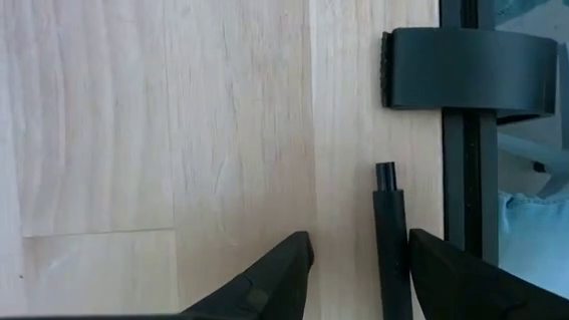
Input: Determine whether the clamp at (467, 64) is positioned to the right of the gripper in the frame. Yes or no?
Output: yes
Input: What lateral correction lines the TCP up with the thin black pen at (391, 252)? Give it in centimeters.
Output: 1 centimeter right
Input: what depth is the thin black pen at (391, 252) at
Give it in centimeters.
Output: 9 centimeters
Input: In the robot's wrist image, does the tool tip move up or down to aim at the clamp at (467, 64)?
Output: up
